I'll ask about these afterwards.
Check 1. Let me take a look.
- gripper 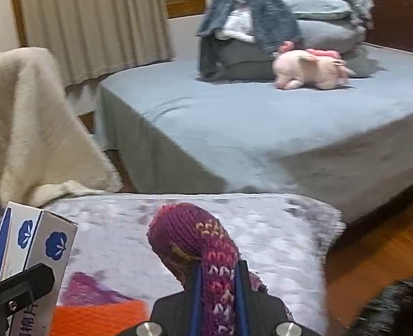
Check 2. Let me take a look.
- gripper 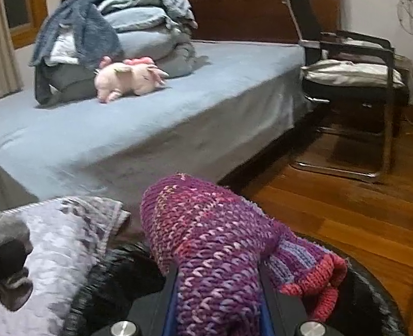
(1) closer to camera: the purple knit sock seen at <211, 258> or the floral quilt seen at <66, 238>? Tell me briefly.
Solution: The nearer one is the purple knit sock.
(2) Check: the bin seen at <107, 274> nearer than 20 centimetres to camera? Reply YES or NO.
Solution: NO.
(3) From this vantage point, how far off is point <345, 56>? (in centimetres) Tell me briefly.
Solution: Point <345, 56> sits about 153.1 centimetres away.
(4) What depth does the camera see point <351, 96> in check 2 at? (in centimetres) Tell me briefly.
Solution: Looks like 124.0 centimetres.
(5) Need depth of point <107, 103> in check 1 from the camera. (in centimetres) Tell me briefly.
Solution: It's 195.8 centimetres away.
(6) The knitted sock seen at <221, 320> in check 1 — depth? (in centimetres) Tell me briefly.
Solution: It's 9.8 centimetres away.
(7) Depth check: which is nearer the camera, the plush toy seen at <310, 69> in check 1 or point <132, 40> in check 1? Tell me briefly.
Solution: That's the plush toy seen at <310, 69> in check 1.
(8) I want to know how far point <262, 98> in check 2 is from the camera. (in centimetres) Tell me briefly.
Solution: Looks like 138.9 centimetres.
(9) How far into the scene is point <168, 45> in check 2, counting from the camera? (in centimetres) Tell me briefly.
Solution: That's 142.9 centimetres.
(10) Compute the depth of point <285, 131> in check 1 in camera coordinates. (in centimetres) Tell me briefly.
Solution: 79.1 centimetres.
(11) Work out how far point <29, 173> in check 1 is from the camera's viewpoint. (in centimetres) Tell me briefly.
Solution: Close to 53.3 centimetres.
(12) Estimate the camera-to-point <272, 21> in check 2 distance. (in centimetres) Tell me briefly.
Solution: It's about 219.4 centimetres away.
